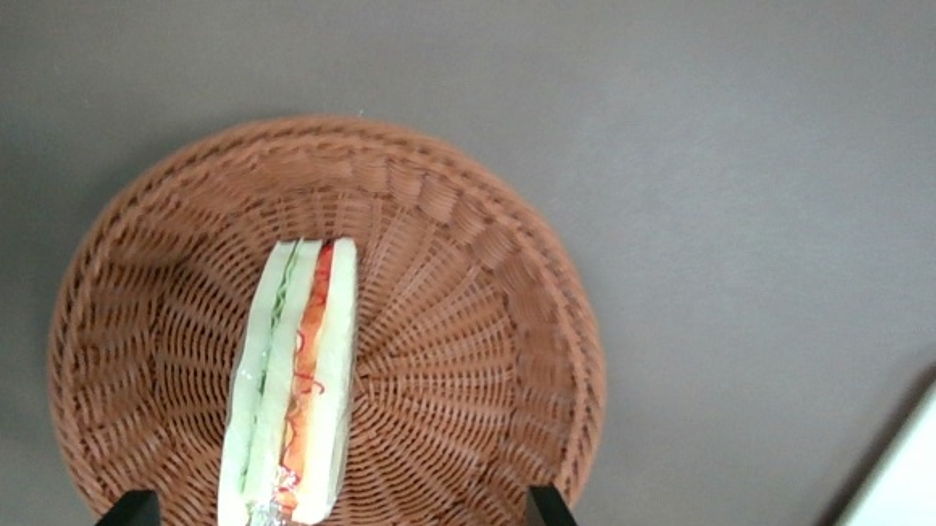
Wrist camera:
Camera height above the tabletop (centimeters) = 36
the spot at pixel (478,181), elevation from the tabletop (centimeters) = 5
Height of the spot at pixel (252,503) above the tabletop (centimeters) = 11
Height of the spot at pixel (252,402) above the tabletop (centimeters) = 9
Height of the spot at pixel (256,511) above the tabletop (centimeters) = 12
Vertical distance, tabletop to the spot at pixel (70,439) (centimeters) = 5
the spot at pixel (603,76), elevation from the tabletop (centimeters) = 0
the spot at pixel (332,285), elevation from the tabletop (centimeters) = 4
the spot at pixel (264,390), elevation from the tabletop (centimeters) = 9
